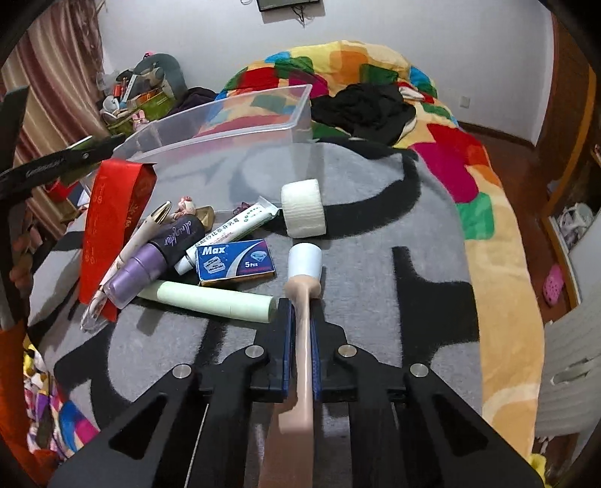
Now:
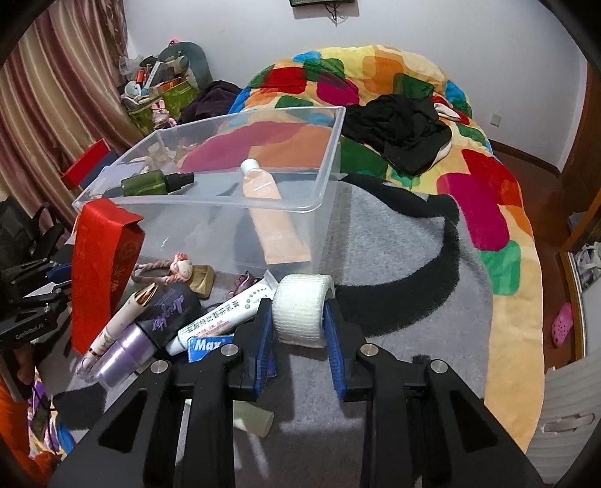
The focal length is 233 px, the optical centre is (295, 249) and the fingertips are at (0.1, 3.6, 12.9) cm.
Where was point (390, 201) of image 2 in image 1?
[355, 148]
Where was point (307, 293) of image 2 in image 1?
[304, 190]
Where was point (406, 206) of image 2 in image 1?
[369, 151]
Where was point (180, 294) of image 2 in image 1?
[188, 220]
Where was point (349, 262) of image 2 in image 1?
[326, 191]
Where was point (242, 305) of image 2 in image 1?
[241, 220]
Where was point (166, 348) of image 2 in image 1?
[175, 267]
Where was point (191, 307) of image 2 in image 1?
[197, 230]
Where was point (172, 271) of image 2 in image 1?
[180, 207]
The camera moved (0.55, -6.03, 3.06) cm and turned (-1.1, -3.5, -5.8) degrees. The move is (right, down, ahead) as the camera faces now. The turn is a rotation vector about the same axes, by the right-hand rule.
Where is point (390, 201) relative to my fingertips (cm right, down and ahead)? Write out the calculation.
Match in image 1: (355, 148)
Lens distortion: too large to triangulate
Depth by eye ≈ 18.6 cm
Right of the camera ≈ 8.2 cm
Down from the camera ≈ -4.2 cm
From the fingertips = (right, down, depth) - fingertips = (8.2, -4.2, 18.6) - (0.1, 3.6, 12.9) = (8.1, -7.8, 5.7) cm
Would the fingertips close on that exact spot? no
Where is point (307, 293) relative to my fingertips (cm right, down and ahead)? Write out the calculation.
Match in image 1: (304, 190)
Lens distortion: small
With the camera's turn undone = (304, 190) rotated by (1.1, 3.5, 5.8) degrees = (325, 187)
Shift in y = 187 - 293 = -106 px
Pixels from centre = 187 - 249 = -62 px
Depth = (focal length · move down - pixels from centre · move ahead) / shift = (233 · (-6.03) - (-62) · 3.06) / (-106) = (-1404.99 - (-189.72)) / (-106) = -1215.27 / (-106) = 11.5 cm
Right of the camera = (x - centre x) · depth / focal length = (307 - 295) · 11.5 / 233 = 0.6 cm
Down from the camera = (y - centre y) · depth / focal length = (293 - 249) · 11.5 / 233 = 2.2 cm
From the fingertips = (right, down, depth) - fingertips = (0.6, 2.2, 11.5) - (0.1, 3.6, 12.9) = (0.5, -1.4, -1.4) cm
Would the fingertips close on that exact spot? no
